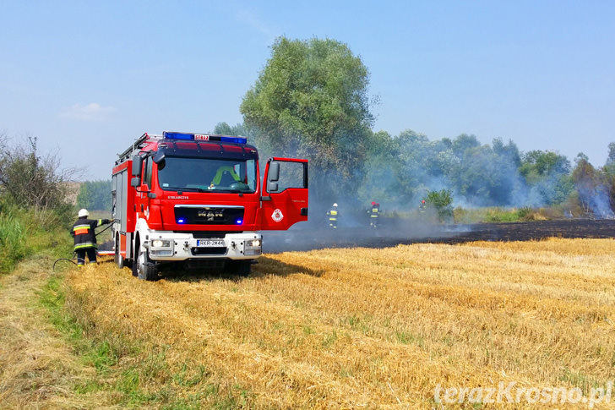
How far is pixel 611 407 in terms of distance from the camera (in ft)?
14.9

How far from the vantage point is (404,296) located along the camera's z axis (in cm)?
967

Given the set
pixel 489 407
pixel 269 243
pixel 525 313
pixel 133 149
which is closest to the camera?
pixel 489 407

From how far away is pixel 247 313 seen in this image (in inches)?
312

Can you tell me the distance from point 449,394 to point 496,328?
3.00 meters

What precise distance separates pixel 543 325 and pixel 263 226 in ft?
20.1

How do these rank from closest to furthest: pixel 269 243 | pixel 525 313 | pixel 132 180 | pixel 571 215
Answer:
pixel 525 313, pixel 132 180, pixel 269 243, pixel 571 215

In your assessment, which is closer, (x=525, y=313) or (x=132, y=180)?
(x=525, y=313)

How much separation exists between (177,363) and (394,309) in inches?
154

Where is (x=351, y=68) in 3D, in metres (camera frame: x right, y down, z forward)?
(3.04, -9.33, 37.75)

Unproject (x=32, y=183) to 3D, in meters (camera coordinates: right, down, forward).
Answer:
(-11.73, -0.94, 23.48)

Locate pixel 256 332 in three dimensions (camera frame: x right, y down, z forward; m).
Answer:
(-0.63, 1.57, 6.79)

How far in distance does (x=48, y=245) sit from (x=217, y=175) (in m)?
10.4

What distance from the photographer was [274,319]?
746 cm

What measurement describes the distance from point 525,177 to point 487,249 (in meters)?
61.1

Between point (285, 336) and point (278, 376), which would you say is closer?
point (278, 376)

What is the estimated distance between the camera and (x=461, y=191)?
7156cm

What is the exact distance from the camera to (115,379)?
544cm

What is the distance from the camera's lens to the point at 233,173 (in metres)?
11.4

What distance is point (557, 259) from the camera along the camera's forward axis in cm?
1778

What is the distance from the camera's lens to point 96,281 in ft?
36.2

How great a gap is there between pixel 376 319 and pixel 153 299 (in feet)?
12.1

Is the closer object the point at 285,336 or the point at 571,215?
the point at 285,336
